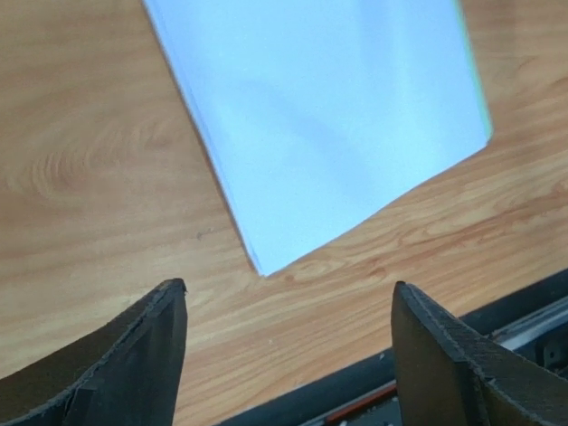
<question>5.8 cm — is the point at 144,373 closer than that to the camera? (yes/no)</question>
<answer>no</answer>
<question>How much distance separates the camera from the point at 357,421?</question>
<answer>41.3 cm</answer>
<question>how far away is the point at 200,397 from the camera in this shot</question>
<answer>35.2 cm</answer>
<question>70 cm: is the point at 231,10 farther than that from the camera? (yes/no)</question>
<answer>no</answer>
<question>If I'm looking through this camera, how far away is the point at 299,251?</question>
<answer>37.8 cm</answer>
